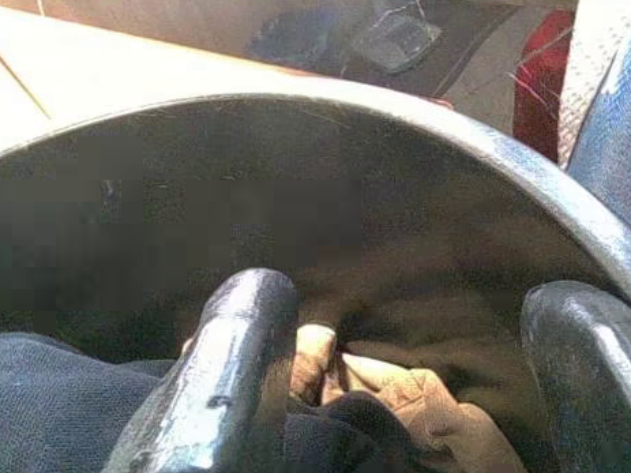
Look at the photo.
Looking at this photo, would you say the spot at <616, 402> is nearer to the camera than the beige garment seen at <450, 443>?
Yep.
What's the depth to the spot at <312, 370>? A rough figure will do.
10 inches.
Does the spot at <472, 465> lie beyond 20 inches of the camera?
Nope.
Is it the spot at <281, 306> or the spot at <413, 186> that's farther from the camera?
The spot at <413, 186>.
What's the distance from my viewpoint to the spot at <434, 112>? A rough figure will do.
6 inches.
